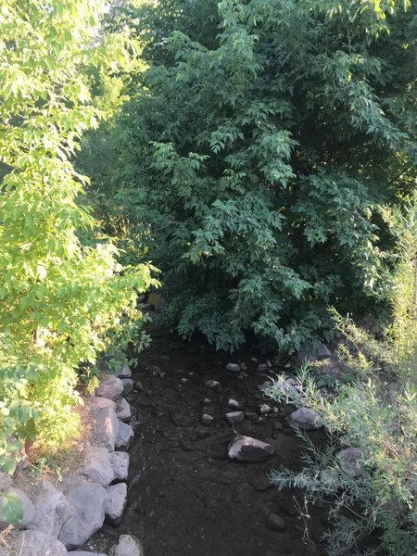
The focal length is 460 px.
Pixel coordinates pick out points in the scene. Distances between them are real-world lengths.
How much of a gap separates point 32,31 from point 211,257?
411 centimetres

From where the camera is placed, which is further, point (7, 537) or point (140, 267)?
point (140, 267)

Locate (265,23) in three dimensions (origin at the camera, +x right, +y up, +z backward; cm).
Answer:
(67, 299, -545)

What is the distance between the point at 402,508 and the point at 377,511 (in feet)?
0.52

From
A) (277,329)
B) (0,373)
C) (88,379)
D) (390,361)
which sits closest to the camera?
(0,373)

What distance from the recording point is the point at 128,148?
6.87 meters

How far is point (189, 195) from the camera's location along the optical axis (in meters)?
5.95

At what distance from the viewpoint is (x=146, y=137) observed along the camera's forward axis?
6.65 meters

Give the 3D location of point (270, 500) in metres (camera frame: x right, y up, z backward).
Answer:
(0.57, -2.07, -4.30)

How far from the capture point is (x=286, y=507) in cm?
422

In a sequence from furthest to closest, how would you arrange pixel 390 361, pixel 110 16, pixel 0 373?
pixel 110 16, pixel 390 361, pixel 0 373

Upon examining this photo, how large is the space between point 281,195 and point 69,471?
4.38 m

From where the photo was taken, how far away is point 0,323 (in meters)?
3.47

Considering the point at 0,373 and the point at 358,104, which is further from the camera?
the point at 358,104

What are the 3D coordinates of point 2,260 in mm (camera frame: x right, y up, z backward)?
(-1364, 113, -3064)

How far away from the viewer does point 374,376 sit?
3900mm

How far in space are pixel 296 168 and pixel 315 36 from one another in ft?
5.73

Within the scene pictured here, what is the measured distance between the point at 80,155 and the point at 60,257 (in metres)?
6.37

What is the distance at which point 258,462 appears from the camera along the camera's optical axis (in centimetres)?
484

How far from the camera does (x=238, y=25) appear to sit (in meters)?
5.26

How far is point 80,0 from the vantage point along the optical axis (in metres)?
2.83

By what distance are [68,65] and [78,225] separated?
3.55 feet

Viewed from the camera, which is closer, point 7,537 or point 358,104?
point 7,537
